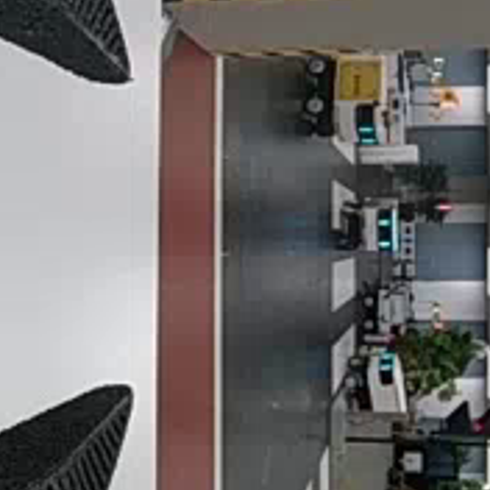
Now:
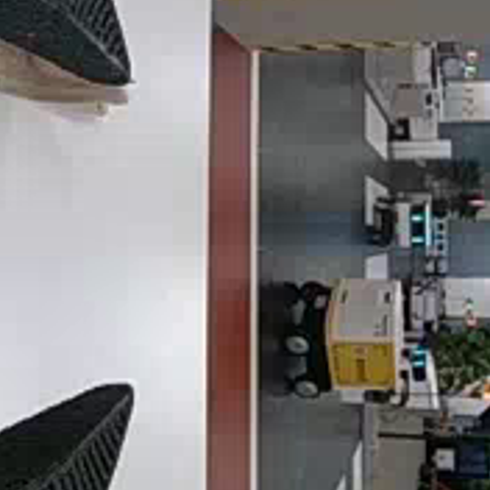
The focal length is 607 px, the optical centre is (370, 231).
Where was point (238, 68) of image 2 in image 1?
[202, 73]
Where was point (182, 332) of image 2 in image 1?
[131, 350]
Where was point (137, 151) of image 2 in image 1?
[84, 174]
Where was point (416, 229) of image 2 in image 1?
[383, 233]
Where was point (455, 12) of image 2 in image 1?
[417, 22]
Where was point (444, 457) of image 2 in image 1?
[411, 460]
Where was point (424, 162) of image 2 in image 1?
[391, 167]
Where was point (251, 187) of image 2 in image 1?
[216, 193]
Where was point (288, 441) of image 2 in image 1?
[253, 447]
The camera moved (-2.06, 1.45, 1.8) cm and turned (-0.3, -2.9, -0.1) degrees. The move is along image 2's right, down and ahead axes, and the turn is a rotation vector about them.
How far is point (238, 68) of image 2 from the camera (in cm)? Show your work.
Match in image 1: (202, 73)
Lens distortion: small
With the camera's turn undone = (202, 73) rotated by (0.3, 2.9, 0.1) degrees = (235, 71)
Disparity in x = 235 - 238 = -3 px, too small to triangulate
Depth: about 297.6 cm
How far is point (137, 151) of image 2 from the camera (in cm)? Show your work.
Match in image 1: (84, 174)
Lens distortion: small
With the camera's turn undone = (84, 174) rotated by (0.3, 2.9, 0.1) degrees = (121, 172)
Disparity in y = 172 - 151 = 21 px
Pixels from centre = 172 - 231 = -59 px
Depth = (focal length * move down - pixels from centre * move ahead) / disparity = (607 * 1.45 - (-59) * 1.8) / 21 = (880.15 - (-106.2)) / 21 = 986.35 / 21 = 47.0 cm
